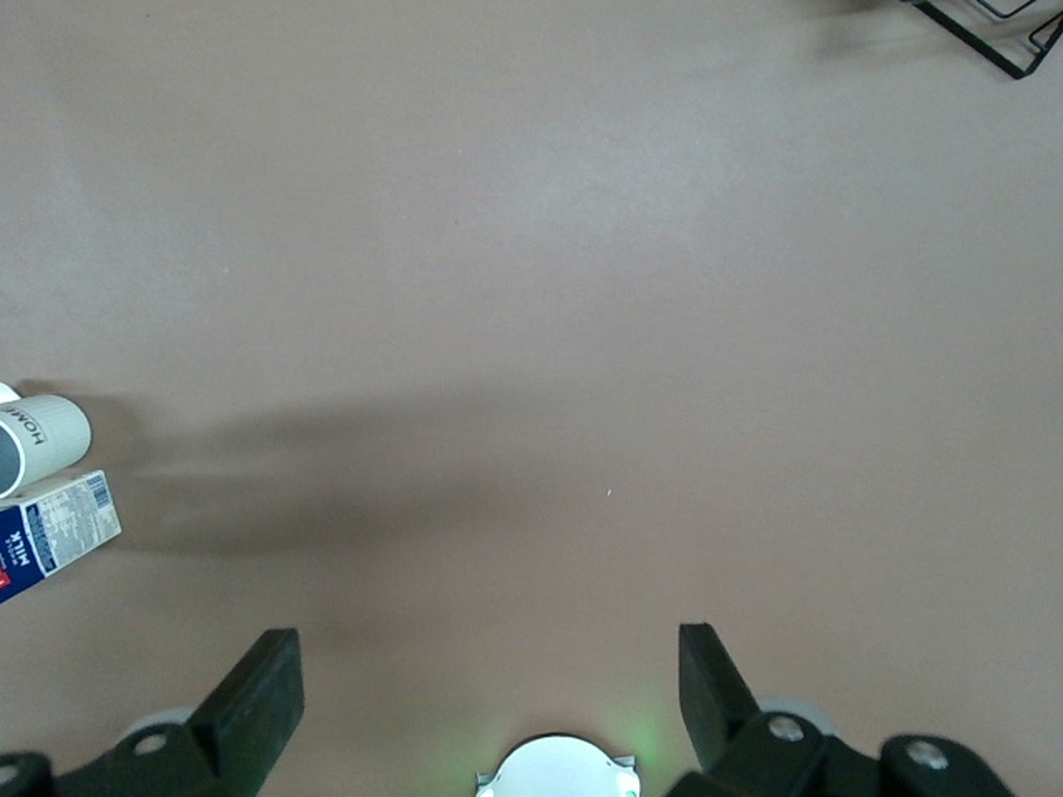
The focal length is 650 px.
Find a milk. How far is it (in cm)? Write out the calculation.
Pixel: (50, 528)
Edges: (26, 488), (66, 565)
Span in pixels = sqrt((66 - 26)^2 + (565 - 488)^2) = 87 px
Physical span ≈ 7.8 cm
Depth = focal length * physical span / span in pixels = 650 * 7.8 / 87 = 58.3 cm
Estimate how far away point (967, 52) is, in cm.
58.2
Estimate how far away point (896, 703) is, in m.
0.713
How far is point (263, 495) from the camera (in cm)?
66.2
